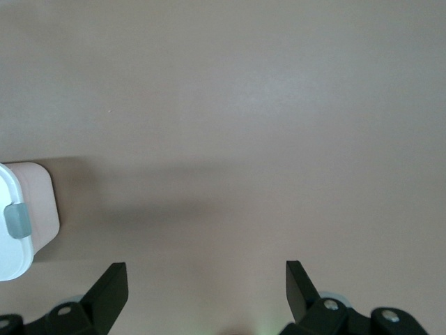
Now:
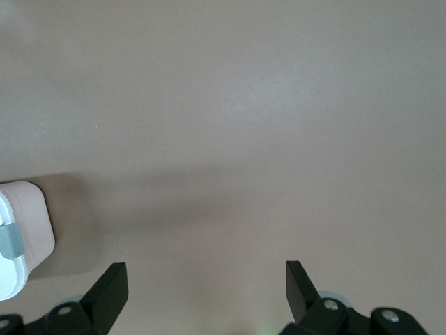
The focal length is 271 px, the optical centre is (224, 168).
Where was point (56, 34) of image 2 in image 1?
[72, 15]
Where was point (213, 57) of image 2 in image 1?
[231, 48]
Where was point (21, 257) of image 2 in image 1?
[28, 238]
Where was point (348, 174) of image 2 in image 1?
[358, 173]
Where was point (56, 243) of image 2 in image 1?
[61, 227]
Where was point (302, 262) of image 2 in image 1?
on the gripper
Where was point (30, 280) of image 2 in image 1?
[35, 262]
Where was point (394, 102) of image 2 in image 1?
[409, 104]
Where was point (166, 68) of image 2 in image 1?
[183, 56]
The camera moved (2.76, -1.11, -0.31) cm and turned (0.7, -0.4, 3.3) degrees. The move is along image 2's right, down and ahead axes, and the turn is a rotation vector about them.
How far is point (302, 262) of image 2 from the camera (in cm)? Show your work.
In image 1: it moves with the camera, so can't triangulate
Depth by eye: about 66.3 cm
